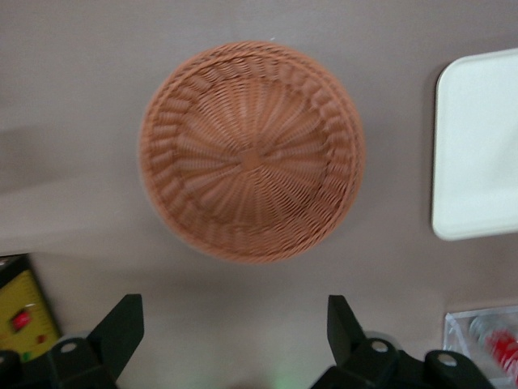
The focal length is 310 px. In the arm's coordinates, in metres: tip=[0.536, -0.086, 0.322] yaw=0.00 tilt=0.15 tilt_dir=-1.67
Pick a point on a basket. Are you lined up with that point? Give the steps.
Basket: at (252, 155)
Going straight down, the gripper lands at: (254, 168)
Offset right in the picture ≈ -0.003 m
Offset up in the picture ≈ 0.019 m
Picture right, in the arm's axes = (cos(yaw), sin(yaw)) = (cos(0.00), sin(0.00)) = (1.000, 0.000)
Picture up, in the arm's axes = (-sin(yaw), cos(yaw)) = (0.000, 1.000)
Move = offset right × picture right + offset up × picture up = -0.003 × (1.000, 0.000) + 0.019 × (0.000, 1.000) = (-0.003, 0.019) m
Goal = tip + move = (0.536, -0.086) + (-0.003, 0.019) = (0.533, -0.067) m
Distance to move = √((-0.003)² + 0.019²) = 0.019 m
Lined up (within 0.02 m)? 0.019 < 0.02, so yes
